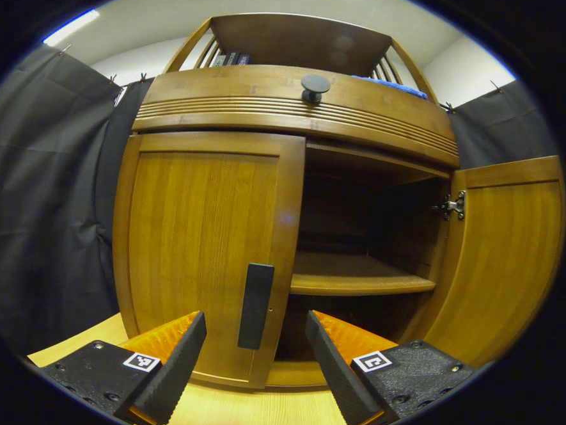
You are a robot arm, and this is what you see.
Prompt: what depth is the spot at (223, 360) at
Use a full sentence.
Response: The camera sees the spot at (223, 360) at a depth of 245 mm.

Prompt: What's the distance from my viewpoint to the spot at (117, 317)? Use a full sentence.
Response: The distance between the lens and the spot at (117, 317) is 449 mm.

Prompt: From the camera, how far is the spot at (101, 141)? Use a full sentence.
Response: The estimated depth of the spot at (101, 141) from the camera is 679 mm.

